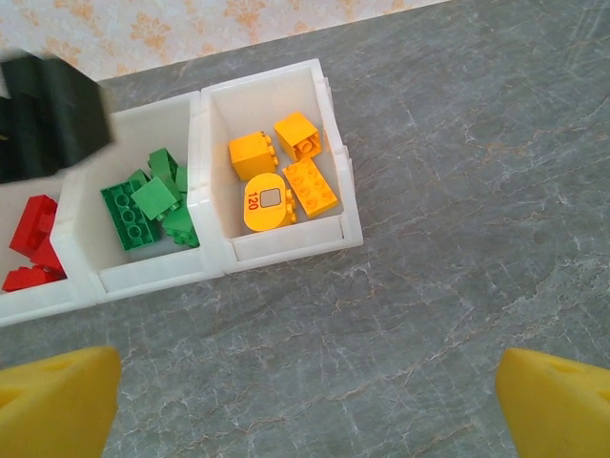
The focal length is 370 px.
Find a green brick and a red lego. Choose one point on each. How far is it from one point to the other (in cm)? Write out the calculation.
Green brick: pixel (178, 228), depth: about 34.2 cm
Red lego: pixel (36, 219), depth: about 38.6 cm
Offset in the image plane: about 16.5 cm
Depth offset = 38.6 - 34.2 = 4.4 cm
Straight-line distance = sqrt(offset in the image plane^2 + depth offset^2) = sqrt(16.5^2 + 4.4^2) = 17.1 cm
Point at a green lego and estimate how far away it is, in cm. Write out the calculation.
Location: (136, 231)
Opposite edges: (119, 184), (144, 245)
Span in pixels = sqrt((144 - 119)^2 + (245 - 184)^2) = 66 px
Physical span: about 6.3 cm
Distance = focal length * physical span / span in pixels = 370 * 6.3 / 66 = 35.3 cm
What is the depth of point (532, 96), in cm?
38.6
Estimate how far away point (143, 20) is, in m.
0.519
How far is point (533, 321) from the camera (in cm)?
27.6
